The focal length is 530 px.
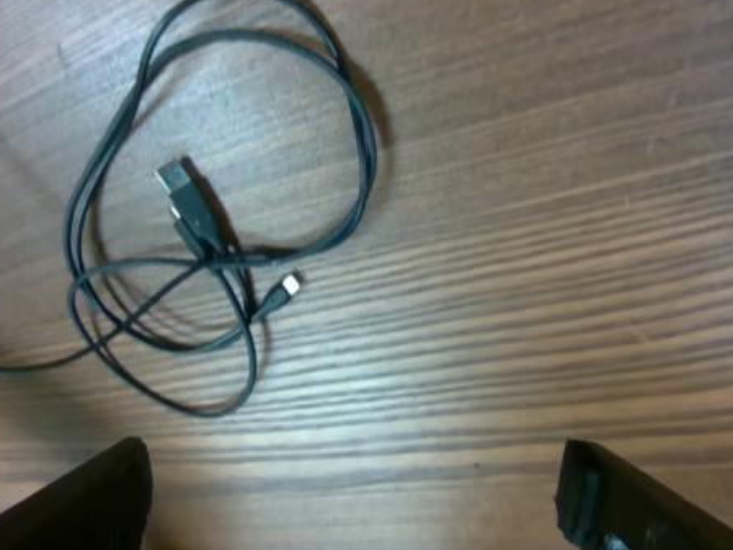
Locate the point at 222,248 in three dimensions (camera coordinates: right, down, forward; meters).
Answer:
(-0.072, -0.013, 0.264)

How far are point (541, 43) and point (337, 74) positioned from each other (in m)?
0.08

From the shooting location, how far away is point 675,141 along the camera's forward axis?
0.642 feet

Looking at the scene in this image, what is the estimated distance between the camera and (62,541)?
6.6 centimetres

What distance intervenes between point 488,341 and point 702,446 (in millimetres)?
110

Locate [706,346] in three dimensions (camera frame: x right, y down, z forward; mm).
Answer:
(145, 31, 225)

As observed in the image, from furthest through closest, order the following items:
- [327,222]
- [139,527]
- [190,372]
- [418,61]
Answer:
1. [190,372]
2. [327,222]
3. [418,61]
4. [139,527]

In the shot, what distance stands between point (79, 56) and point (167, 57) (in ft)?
0.16

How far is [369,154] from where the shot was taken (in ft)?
0.73

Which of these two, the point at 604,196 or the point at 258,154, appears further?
the point at 258,154

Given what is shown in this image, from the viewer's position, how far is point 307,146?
0.23m

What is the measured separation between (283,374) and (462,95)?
17.5 cm

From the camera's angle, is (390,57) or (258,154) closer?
(390,57)

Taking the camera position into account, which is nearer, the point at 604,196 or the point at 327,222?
the point at 604,196

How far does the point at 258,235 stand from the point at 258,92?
0.225ft

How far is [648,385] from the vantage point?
240 mm

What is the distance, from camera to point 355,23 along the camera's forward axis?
20.8 centimetres

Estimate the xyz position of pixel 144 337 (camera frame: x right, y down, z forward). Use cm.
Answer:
(-13.0, 3.6, 31.0)

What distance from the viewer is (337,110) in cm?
22.5

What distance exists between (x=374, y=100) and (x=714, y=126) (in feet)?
0.42

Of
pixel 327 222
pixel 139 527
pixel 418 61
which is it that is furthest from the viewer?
pixel 327 222

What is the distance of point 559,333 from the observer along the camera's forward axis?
24.1 cm

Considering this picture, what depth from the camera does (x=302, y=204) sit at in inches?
9.76
